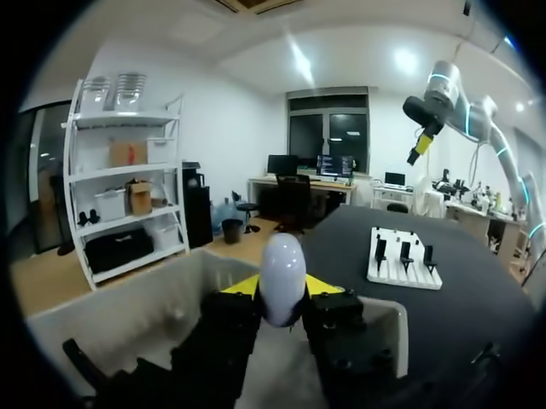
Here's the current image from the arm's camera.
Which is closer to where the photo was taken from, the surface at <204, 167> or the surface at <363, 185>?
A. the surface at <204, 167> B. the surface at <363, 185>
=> A
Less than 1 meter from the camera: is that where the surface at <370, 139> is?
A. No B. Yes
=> A
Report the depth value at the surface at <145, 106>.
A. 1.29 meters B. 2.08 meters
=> A
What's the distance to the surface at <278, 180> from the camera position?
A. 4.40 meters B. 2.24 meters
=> B
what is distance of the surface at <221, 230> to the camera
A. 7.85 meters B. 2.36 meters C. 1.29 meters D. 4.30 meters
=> B
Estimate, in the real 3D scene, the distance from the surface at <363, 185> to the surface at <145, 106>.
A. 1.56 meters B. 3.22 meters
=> B
